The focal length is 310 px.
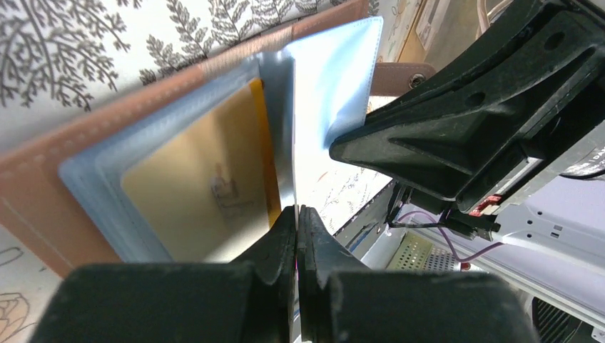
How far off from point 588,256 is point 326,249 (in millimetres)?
452

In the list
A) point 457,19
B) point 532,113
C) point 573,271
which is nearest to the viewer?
point 532,113

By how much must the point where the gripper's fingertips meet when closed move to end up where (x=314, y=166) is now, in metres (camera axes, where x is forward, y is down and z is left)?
(0.035, -0.024, -0.008)

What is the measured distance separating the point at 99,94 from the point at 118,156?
0.051ft

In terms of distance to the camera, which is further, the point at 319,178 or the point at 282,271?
the point at 319,178

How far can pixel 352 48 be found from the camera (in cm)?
13.7

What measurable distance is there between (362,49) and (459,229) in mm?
412

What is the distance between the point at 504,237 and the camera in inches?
16.72

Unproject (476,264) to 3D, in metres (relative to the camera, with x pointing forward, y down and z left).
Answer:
(0.770, 0.226, -0.436)

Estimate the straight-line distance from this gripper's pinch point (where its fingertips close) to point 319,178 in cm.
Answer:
5.8

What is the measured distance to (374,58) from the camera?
145 mm

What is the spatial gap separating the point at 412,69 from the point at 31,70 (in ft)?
0.572

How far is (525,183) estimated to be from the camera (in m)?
0.153

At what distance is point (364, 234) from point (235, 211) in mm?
304

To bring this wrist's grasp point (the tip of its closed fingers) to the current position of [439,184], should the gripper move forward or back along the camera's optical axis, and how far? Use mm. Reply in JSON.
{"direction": "forward", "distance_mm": 31}

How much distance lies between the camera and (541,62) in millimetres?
120

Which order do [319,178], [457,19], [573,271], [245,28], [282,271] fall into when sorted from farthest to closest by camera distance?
[573,271], [457,19], [319,178], [245,28], [282,271]

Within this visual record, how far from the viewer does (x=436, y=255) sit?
90.8 cm

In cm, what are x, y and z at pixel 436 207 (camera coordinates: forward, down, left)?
(49.4, 5.3, -21.5)

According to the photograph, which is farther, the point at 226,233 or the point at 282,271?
the point at 226,233

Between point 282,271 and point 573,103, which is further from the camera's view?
point 573,103

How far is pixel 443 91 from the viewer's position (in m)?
0.154

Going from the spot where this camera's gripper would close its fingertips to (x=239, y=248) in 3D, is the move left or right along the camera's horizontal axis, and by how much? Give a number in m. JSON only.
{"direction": "left", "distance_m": 0.028}

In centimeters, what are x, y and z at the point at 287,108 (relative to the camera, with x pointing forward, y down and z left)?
(13.4, -2.9, 0.7)

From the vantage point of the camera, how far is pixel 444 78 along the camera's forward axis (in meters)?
0.154

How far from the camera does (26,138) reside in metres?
0.066

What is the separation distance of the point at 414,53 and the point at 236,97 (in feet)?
0.692
